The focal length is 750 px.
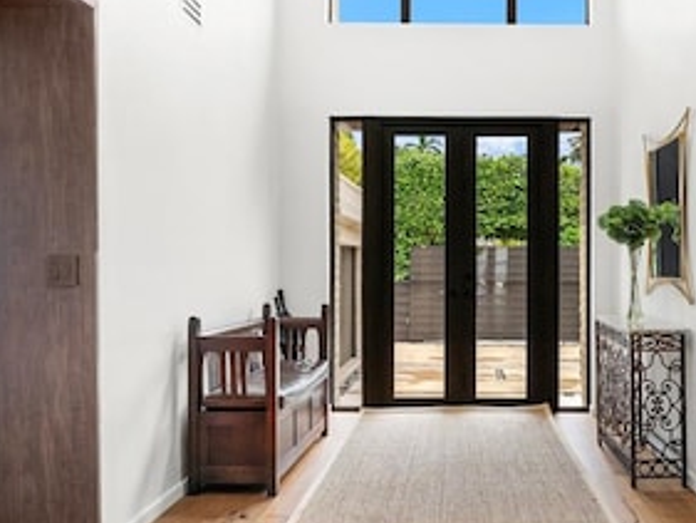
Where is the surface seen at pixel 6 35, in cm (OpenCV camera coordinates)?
(-125, -85, 299)

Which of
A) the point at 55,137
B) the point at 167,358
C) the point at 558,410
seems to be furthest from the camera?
the point at 558,410

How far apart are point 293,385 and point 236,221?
3.74 ft

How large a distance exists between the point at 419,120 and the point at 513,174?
84 cm

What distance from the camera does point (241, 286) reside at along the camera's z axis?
482cm

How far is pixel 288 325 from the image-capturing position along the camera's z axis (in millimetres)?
4890

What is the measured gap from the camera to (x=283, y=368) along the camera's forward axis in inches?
176

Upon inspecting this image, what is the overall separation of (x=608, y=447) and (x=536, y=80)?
2.81 meters

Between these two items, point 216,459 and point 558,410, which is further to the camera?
point 558,410

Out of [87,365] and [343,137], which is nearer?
[87,365]

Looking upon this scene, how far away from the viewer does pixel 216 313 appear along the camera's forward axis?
14.2 ft

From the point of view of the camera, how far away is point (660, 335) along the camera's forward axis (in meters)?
3.55

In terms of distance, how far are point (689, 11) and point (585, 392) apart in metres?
3.06

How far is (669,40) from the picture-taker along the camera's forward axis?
12.7ft

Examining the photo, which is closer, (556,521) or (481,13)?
(556,521)

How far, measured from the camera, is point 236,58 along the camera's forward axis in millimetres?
4723

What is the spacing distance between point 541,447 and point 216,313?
206cm

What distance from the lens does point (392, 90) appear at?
570 centimetres

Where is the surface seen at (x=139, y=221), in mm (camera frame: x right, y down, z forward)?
(-857, -174, 3337)

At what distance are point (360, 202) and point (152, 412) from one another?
2.84m

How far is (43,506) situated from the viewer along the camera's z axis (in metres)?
2.99

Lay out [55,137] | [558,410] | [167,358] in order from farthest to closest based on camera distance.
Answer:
[558,410] > [167,358] > [55,137]

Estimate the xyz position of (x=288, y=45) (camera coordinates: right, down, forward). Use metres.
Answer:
(-0.43, -1.66, 5.80)
